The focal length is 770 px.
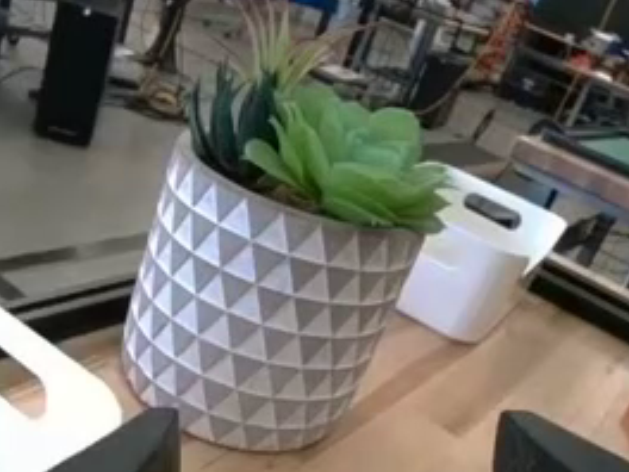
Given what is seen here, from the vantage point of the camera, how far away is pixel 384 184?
328 mm

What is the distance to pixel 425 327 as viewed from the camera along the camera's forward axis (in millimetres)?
590

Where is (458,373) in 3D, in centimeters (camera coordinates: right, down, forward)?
(10.0, 9.6, 53.4)

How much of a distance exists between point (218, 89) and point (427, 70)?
4.72 metres

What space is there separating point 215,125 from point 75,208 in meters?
2.71

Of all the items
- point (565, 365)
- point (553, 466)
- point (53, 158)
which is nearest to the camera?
point (553, 466)

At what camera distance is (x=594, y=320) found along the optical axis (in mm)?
739

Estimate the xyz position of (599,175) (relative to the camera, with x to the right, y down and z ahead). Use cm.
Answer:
(62.8, -13.0, 175.5)

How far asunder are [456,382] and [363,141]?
232 mm

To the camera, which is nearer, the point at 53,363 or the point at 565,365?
the point at 53,363

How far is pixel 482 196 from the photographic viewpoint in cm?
75.5

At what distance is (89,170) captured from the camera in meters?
3.35

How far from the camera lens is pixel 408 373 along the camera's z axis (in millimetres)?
508

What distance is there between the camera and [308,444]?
389 millimetres

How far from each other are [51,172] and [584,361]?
2.86 metres

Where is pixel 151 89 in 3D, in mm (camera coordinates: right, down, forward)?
(-970, -859, 4643)

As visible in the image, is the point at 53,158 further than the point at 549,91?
No

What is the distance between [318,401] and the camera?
369mm

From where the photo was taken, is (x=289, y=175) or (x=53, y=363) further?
(x=289, y=175)

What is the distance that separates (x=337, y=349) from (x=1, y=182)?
2814mm

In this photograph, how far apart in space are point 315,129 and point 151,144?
3.70 meters

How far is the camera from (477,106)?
497.2 cm

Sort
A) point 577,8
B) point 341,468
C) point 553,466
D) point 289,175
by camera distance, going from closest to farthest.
point 553,466 → point 289,175 → point 341,468 → point 577,8
